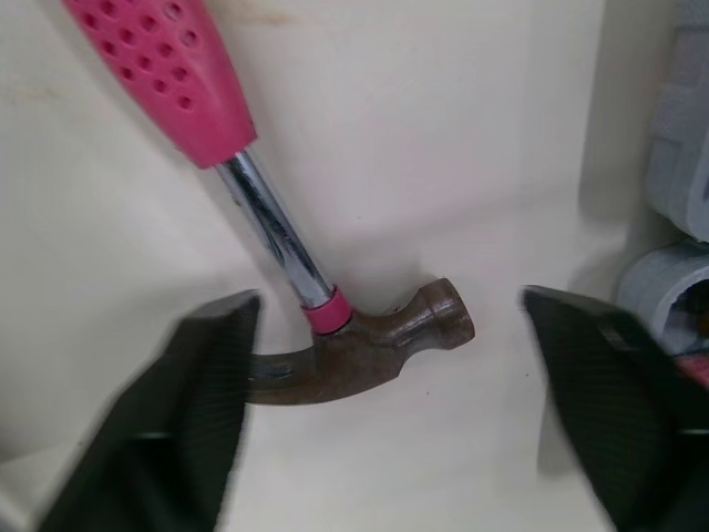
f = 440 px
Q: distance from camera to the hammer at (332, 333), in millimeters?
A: Roughly 108mm from the viewpoint.
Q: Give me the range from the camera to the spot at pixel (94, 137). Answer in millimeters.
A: It's about 89mm away.
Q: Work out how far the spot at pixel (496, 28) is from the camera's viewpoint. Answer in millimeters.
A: Approximately 94mm.
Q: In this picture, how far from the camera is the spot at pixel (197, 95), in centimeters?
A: Somewhere near 7.7cm.
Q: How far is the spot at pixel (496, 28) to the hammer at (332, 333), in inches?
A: Just about 3.1in.
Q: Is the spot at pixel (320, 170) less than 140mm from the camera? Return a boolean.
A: true
